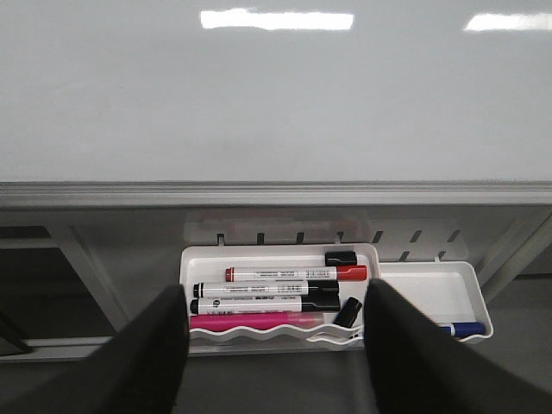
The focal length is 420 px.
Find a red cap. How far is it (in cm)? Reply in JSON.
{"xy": [346, 272], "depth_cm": 42.8}
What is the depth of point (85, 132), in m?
0.279
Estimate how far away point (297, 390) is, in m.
1.009
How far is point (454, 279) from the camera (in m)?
0.484
